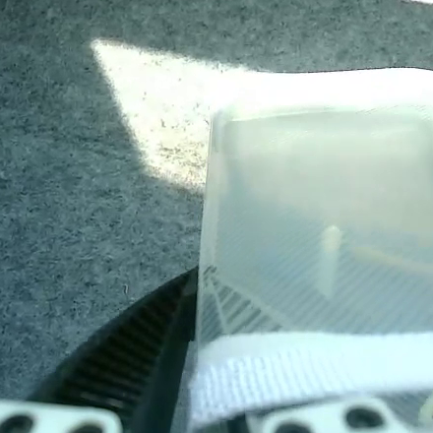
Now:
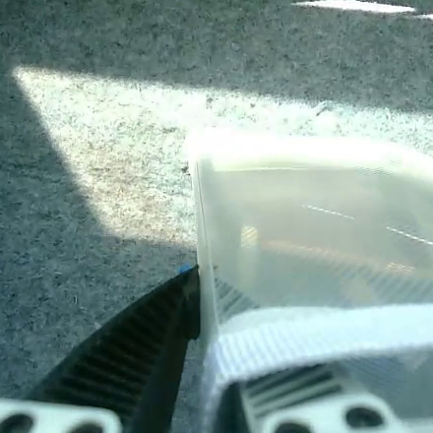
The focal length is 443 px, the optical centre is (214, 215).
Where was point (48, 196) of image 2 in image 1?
[111, 172]
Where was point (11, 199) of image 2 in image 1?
[70, 172]
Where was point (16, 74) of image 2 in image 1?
[94, 46]
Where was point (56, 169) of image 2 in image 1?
[123, 145]
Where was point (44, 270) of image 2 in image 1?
[96, 252]
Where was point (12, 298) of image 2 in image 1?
[56, 280]
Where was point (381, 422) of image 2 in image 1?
on the gripper
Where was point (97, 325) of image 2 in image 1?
hidden
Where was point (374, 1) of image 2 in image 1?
out of view
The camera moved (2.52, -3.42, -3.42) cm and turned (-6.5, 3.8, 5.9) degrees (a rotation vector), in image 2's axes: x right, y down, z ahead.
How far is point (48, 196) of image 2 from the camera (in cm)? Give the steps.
Same point in image 1: (111, 172)
Lens distortion: small
Without the rotation = (111, 172) rotated by (6.5, -3.8, -5.9) degrees = (71, 132)
Parallax in y = 132 - 196 = -64 px
Pixels from centre = 132 - 215 = -83 px
Depth = (focal length · move down - pixels from centre · move ahead) / parallax = (443 · (-3.42) - (-83) · (-3.42)) / (-64) = (-1515.06 - 283.86) / (-64) = -1798.92 / (-64) = 28.1 cm
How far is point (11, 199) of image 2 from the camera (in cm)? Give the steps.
Same point in image 1: (70, 172)
Lens distortion: small
Without the rotation = (70, 172) rotated by (6.5, -3.8, -5.9) degrees = (28, 136)
Parallax in y = 136 - 199 = -63 px
Pixels from centre = 136 - 215 = -79 px
Depth = (focal length · move down - pixels from centre · move ahead) / parallax = (443 · (-3.42) - (-79) · (-3.42)) / (-63) = (-1515.06 - 270.18) / (-63) = -1785.24 / (-63) = 28.3 cm
